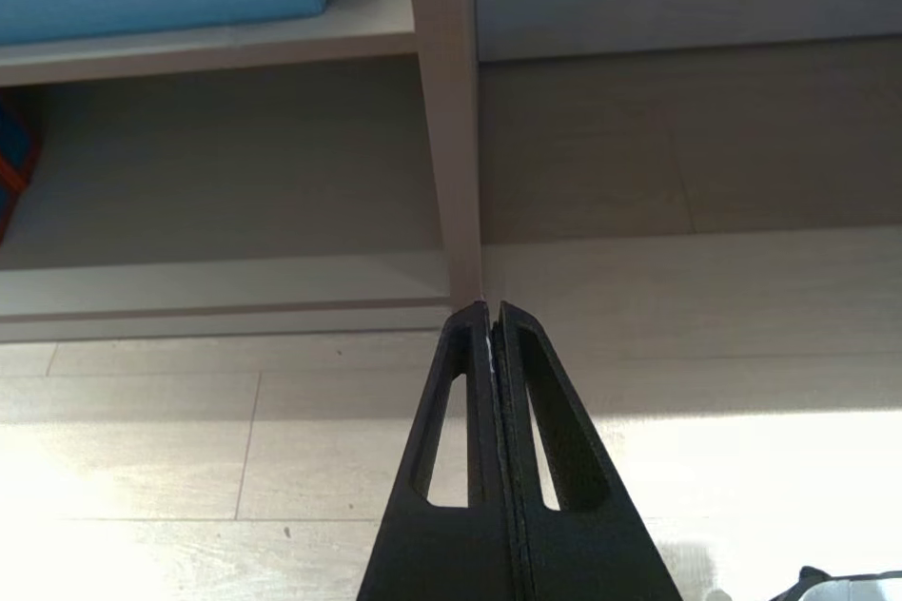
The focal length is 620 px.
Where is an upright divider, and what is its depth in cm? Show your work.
Position in the image: (454, 191)
Opposite edges: (430, 153), (478, 151)
Size in pixels = √((478 - 430)² + (153 - 151)²) = 48 px
Physical size ≈ 4.3 cm
Depth = focal length × physical size / size in pixels = 620 × 4.3 / 48 = 55.5 cm
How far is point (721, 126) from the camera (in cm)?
93.8
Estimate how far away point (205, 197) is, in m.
0.87
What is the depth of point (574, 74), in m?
1.02
